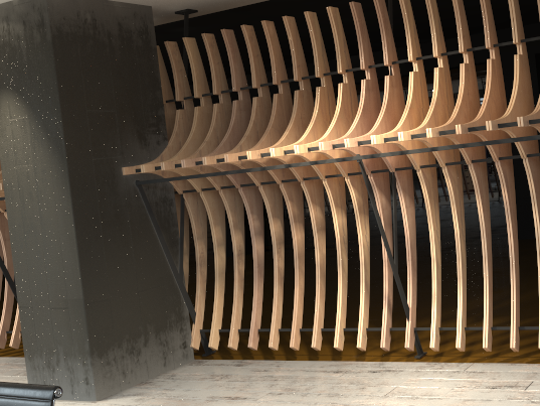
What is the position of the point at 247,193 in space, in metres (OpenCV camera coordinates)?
(-0.17, -0.07, 6.84)

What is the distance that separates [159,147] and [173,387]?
1.83m

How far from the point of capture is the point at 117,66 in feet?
21.5

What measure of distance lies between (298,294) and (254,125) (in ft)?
4.26

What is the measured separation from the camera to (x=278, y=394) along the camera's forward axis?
5697mm

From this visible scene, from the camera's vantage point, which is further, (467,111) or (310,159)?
(310,159)

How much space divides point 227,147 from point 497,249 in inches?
236

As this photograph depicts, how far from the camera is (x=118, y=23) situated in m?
6.58

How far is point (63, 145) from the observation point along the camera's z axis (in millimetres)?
6042

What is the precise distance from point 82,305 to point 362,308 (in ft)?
6.34

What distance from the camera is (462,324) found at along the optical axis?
19.4 feet

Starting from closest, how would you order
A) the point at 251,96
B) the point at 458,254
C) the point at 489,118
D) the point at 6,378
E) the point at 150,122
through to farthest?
the point at 489,118 < the point at 458,254 < the point at 150,122 < the point at 6,378 < the point at 251,96

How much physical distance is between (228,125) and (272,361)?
1847mm

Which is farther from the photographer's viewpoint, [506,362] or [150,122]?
[150,122]

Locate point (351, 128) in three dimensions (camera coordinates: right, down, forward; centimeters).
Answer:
(55, -51, 602)

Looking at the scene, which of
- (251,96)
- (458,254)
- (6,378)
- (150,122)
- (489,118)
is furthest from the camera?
(251,96)

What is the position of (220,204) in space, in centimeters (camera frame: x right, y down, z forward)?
(-39, 1, 716)

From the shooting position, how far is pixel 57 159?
6.08 m

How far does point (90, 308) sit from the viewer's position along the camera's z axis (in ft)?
20.1

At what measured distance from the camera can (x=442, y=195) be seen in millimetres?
13234

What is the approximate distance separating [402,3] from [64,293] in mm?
3034

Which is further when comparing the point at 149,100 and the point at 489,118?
the point at 149,100

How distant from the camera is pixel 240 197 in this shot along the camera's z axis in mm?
7086
